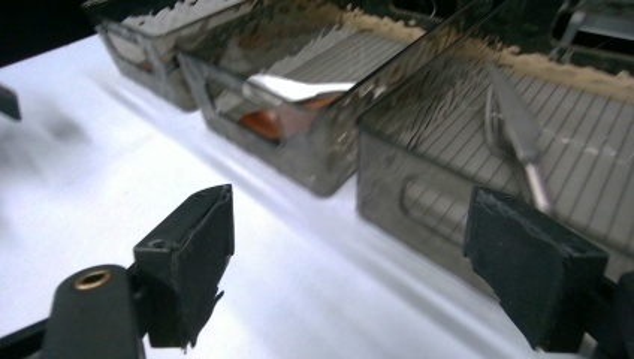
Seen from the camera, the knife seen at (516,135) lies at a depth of 24.3 cm.
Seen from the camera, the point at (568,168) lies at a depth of 23.4 cm.
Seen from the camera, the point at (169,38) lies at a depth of 27.3 cm.
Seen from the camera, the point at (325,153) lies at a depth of 20.4 cm.
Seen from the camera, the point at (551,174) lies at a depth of 23.2 cm.
